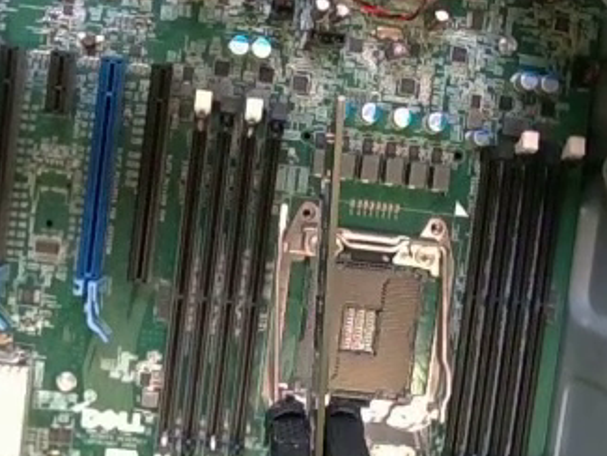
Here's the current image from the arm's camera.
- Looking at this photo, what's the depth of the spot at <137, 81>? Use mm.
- 303 mm
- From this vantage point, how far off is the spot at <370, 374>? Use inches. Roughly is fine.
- 13 in
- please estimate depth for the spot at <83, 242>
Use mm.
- 294 mm
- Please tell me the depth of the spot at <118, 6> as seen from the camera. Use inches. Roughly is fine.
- 12 in
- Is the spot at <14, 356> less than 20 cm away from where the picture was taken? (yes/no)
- no
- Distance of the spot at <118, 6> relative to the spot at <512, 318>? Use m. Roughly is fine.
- 0.21 m
